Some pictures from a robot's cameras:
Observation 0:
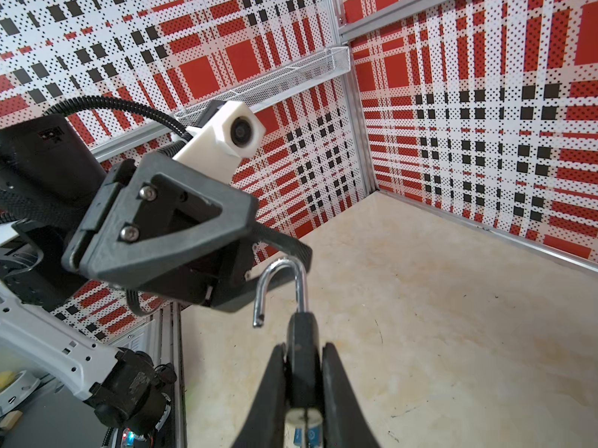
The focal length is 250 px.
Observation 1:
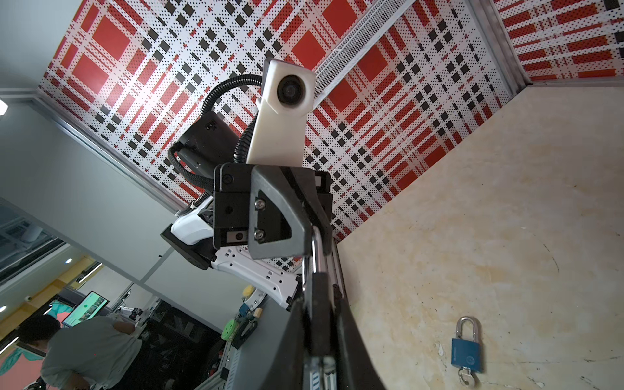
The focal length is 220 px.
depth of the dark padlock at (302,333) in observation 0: 3.6 inches
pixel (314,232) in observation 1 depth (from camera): 4.5 inches
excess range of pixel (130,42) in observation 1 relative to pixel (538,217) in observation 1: 7.7 inches
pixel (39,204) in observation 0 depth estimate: 6.6 inches
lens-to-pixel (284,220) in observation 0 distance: 32.7 inches
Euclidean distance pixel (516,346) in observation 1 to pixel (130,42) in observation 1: 39.2 inches
